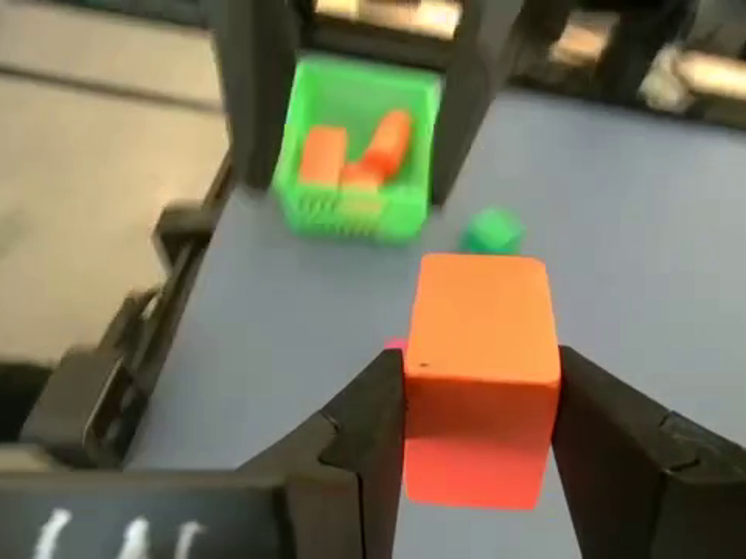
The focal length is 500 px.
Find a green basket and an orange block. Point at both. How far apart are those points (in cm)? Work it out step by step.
Green basket: at (361, 156), depth ≈ 42.4 cm
Orange block: at (484, 350), depth ≈ 9.5 cm
Difference in the image plane ≈ 13.5 cm
Depth difference = 42.4 - 9.5 = 32.9 cm
Total distance = √(difference in the image plane² + depth difference²) = √(13.5² + 32.9²) = 35.6 cm
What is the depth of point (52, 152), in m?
1.47
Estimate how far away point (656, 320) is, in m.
0.37
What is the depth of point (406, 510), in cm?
25.3
